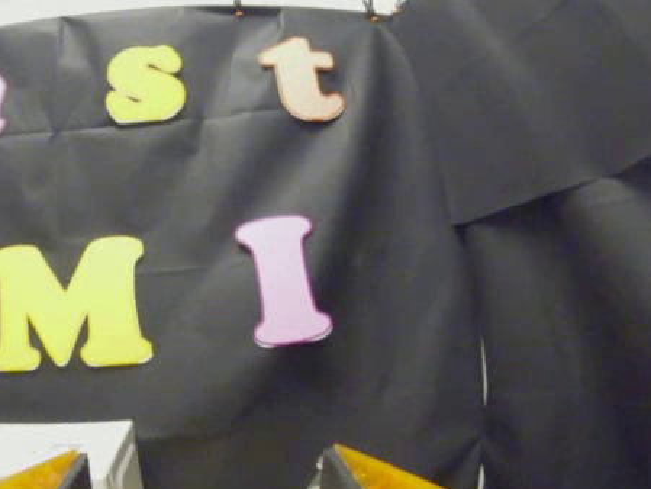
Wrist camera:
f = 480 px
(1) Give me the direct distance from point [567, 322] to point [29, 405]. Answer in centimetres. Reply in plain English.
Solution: Around 109.7 centimetres, point to point.
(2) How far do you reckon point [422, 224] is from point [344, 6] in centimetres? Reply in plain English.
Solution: About 81.5 centimetres apart.
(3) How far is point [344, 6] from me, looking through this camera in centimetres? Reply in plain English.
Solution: I'd estimate 130.2 centimetres.
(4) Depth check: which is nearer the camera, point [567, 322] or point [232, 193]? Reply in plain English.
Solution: Point [567, 322], by the look of it.
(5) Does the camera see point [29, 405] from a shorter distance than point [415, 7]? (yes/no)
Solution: Yes.
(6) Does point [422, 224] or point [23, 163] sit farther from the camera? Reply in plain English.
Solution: My answer is point [422, 224].
